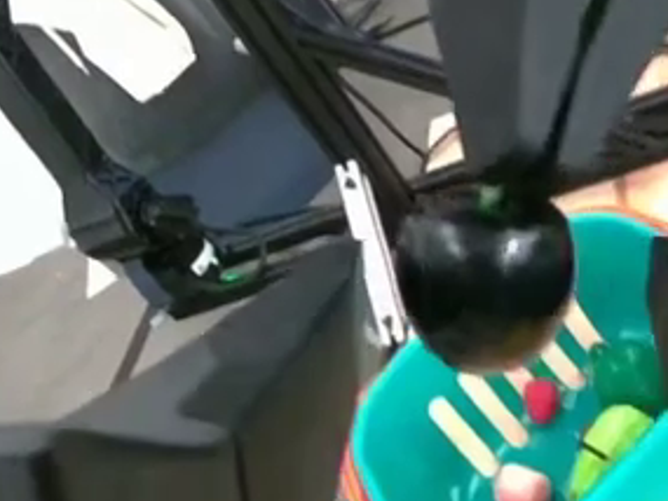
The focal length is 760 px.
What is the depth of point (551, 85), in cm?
9.8
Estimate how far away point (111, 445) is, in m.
0.042
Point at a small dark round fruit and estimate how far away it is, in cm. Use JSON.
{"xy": [484, 256], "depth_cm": 9.9}
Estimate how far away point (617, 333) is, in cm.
50.6
